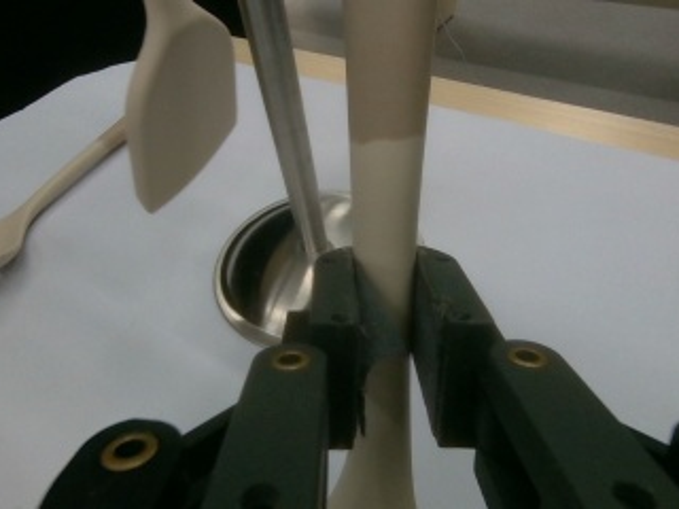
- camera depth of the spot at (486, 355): 0.074 metres.
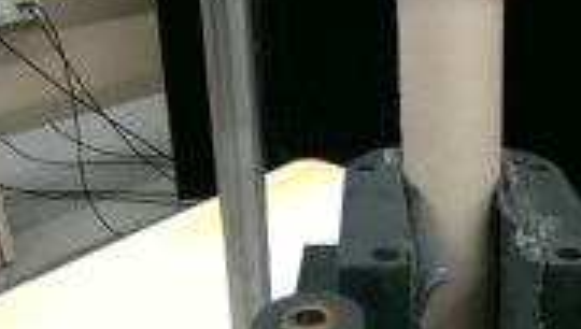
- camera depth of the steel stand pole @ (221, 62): 0.237 metres.
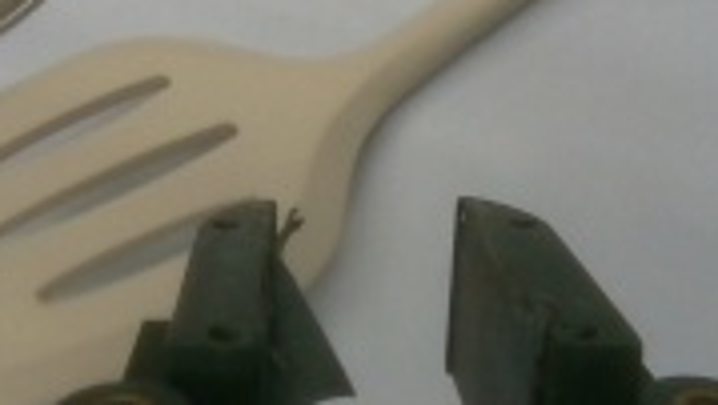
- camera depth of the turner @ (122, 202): 0.180 metres.
